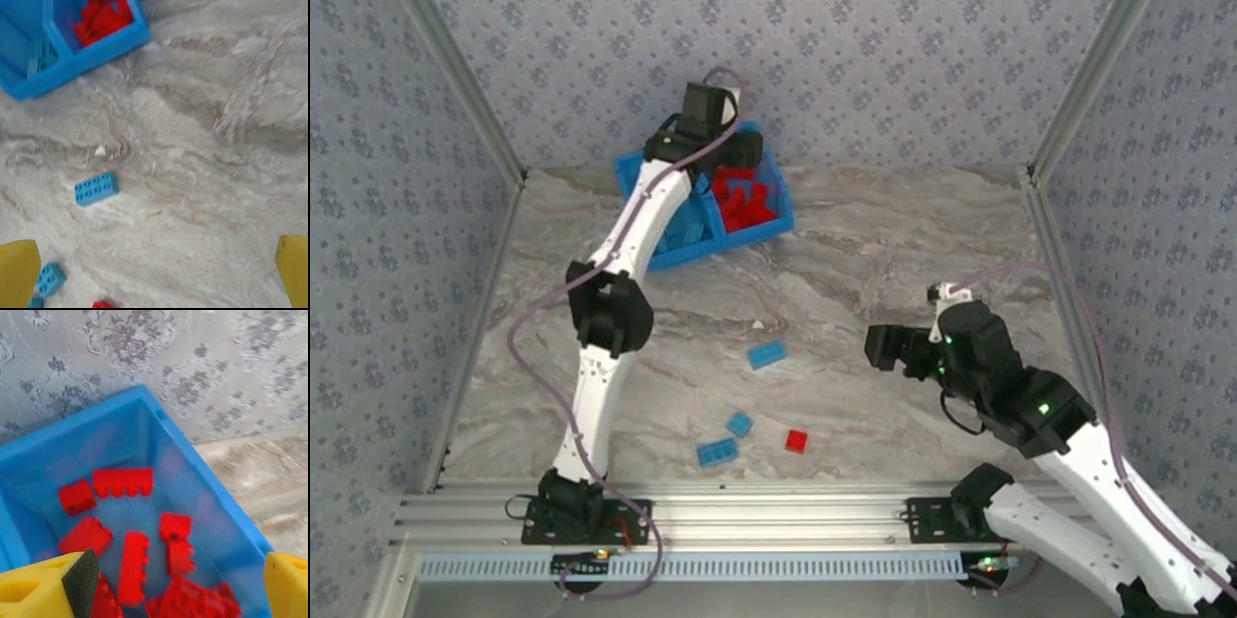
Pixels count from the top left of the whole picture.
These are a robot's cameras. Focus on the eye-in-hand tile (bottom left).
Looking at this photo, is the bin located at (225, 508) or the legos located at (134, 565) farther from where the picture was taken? The legos
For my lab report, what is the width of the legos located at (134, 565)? 0.8 inches
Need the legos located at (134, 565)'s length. 2.5 inches
